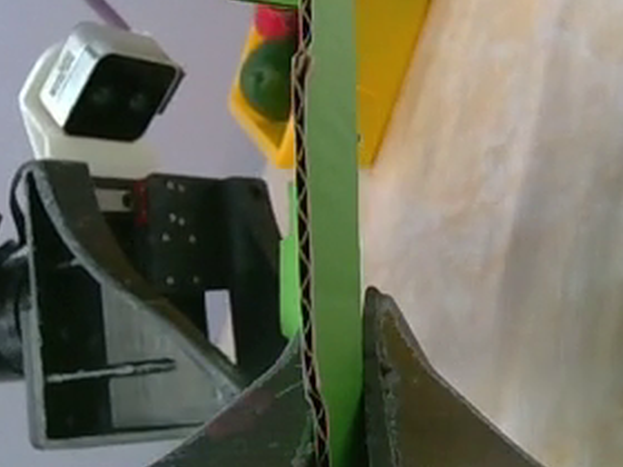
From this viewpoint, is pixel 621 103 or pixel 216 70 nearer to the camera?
pixel 621 103

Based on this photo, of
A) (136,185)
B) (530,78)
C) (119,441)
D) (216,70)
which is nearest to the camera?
(119,441)

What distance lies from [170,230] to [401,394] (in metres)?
0.274

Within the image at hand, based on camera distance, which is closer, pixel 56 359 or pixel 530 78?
pixel 56 359

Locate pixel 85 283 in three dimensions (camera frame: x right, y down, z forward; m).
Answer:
(-0.078, 0.017, 0.311)

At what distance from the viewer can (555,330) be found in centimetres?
32.4

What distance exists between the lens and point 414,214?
47.7 centimetres

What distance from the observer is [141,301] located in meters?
0.295

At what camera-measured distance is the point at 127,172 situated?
1.218 feet

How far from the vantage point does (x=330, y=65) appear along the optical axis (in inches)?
4.37

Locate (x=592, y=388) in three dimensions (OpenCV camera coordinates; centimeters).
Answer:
(9.7, 5.3, 29.5)

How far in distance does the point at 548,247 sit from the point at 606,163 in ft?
0.140

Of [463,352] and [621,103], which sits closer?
[621,103]

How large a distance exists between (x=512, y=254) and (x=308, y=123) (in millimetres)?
275

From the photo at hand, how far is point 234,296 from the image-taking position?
0.378 m

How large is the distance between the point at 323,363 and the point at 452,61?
0.399m

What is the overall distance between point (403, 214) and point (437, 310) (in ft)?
0.277

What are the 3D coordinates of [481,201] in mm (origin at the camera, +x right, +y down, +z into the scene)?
(80, -15, 406)

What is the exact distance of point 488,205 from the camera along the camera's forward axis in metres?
0.398

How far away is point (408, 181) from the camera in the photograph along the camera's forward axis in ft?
1.639

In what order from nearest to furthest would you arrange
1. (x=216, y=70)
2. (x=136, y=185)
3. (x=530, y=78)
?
(x=136, y=185) < (x=530, y=78) < (x=216, y=70)

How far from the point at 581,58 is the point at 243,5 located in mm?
581

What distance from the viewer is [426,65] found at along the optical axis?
51.7cm
